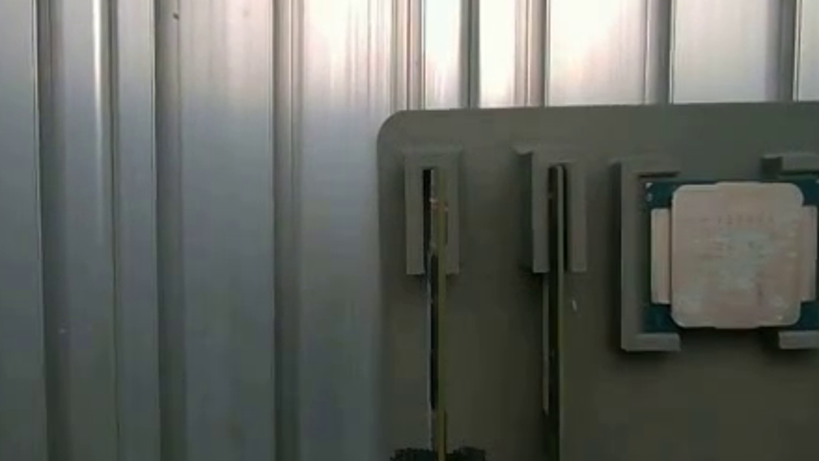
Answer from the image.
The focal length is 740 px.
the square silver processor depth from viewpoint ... 21.7 cm
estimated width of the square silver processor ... 4.9 cm
